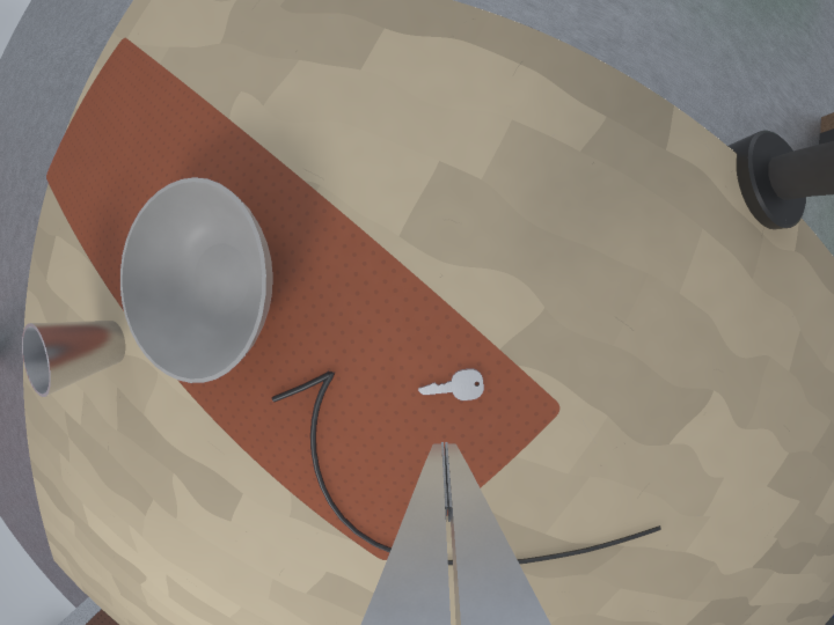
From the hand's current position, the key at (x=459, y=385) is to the right.
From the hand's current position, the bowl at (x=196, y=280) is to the left.
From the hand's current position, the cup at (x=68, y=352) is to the left.
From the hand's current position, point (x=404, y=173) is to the left.
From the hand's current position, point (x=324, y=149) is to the left.
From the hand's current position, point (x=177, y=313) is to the left.
